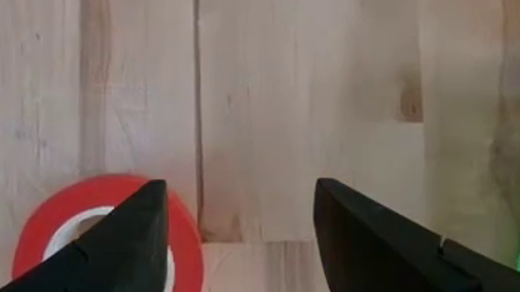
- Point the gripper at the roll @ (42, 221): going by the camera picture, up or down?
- Down.
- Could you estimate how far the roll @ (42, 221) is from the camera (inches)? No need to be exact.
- 6 inches from the camera.
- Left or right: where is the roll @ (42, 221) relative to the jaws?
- It's left for the roll @ (42, 221).
